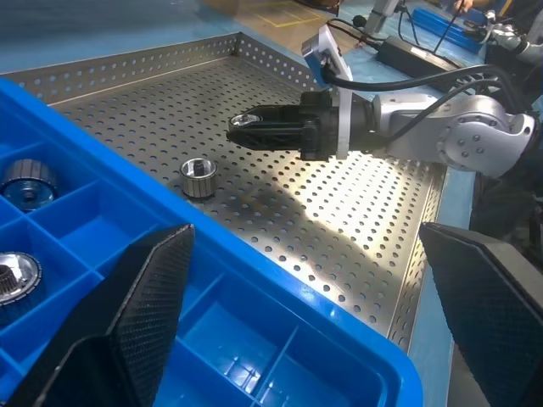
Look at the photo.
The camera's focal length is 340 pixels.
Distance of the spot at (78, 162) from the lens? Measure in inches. 9.2in
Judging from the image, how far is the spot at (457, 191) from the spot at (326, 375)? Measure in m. 0.364m
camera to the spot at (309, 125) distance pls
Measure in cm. 29.2cm
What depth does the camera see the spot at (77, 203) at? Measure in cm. 22.5cm
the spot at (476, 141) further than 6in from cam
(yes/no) yes
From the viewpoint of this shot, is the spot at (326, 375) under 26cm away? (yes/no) yes
